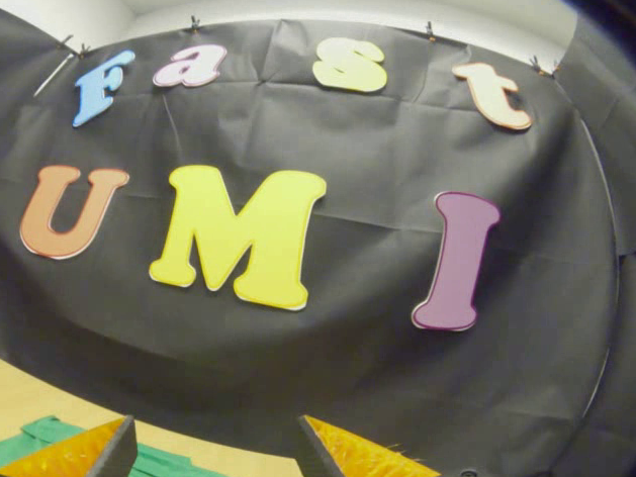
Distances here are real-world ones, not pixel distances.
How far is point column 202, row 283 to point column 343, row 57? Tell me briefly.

Somewhere around 81 cm.

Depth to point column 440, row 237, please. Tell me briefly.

Roughly 62 cm.

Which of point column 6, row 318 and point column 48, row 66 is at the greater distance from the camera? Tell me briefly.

My answer is point column 48, row 66.

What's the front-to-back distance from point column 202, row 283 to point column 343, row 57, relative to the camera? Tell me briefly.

20 cm farther.

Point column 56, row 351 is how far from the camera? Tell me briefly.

About 55 cm.

